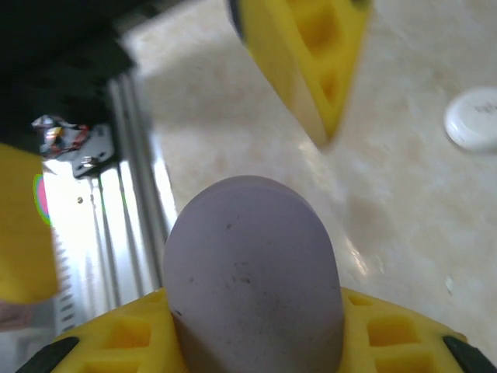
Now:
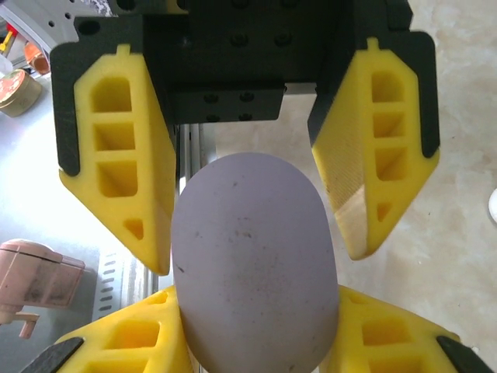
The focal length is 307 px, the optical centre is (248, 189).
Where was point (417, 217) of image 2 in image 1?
[374, 153]
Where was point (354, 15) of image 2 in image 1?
out of view
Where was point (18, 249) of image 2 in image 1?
out of view
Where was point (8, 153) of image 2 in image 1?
out of view
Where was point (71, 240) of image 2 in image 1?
hidden
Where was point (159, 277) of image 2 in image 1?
[117, 274]
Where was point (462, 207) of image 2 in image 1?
[418, 132]
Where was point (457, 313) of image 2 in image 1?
[427, 246]
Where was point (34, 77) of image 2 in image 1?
out of view
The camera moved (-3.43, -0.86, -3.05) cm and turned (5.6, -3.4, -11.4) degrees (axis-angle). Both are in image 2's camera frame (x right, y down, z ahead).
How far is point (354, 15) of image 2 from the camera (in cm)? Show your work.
Same point in image 1: out of view, so can't triangulate
Estimated depth ≈ 9.0 cm
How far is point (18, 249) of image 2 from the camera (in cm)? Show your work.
Same point in image 1: out of view, so can't triangulate
Estimated depth ≈ 32.5 cm
